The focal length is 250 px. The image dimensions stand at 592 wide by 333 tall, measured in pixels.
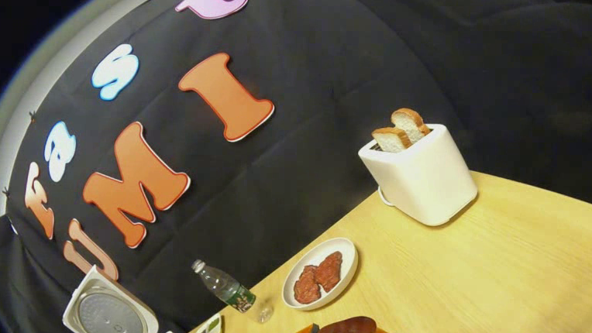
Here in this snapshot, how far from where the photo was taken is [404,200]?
1.265 ft

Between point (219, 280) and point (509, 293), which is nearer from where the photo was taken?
point (509, 293)

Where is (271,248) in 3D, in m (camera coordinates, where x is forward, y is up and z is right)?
(0.703, -0.272, -0.079)

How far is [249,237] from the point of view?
69.5cm

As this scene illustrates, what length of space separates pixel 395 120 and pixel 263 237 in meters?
0.519

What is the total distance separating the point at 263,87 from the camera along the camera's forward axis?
2.122 feet

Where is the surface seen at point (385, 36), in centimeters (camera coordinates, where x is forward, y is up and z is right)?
(63.0, 47.1, 24.1)

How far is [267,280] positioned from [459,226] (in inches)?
22.43

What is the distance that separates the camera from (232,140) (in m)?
0.661

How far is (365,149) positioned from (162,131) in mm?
556

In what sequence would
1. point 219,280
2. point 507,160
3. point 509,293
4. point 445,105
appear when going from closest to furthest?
1. point 509,293
2. point 219,280
3. point 507,160
4. point 445,105

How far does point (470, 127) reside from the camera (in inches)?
24.82

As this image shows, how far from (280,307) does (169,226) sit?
438mm

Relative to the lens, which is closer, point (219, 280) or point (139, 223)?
point (219, 280)

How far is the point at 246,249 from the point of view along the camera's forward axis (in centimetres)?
70.0

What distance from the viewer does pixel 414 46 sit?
2.013 feet

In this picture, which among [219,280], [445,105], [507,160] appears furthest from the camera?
[445,105]

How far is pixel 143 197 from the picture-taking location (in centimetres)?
65.5

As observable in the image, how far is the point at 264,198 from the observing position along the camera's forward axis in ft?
2.244

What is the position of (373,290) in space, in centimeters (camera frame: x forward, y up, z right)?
(32.6, -21.8, 11.7)

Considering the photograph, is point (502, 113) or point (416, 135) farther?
point (502, 113)

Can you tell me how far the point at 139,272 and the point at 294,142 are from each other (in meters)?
0.733

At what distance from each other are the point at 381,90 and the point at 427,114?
0.542 feet
